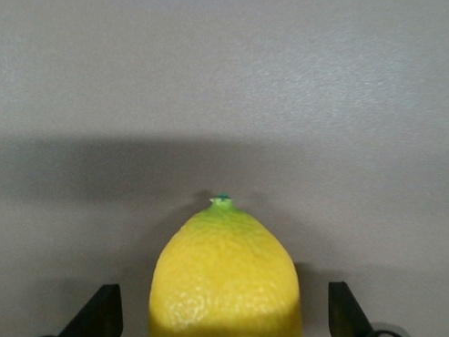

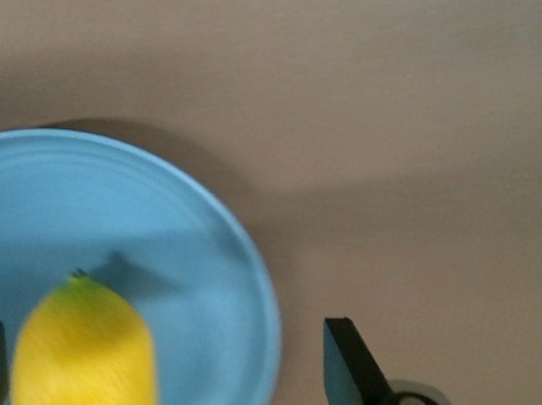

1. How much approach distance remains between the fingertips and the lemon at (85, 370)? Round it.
Roughly 4 centimetres.
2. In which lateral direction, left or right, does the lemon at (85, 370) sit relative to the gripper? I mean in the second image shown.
Left, as far as I can tell.
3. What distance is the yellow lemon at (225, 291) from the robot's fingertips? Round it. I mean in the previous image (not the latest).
5 centimetres, roughly.
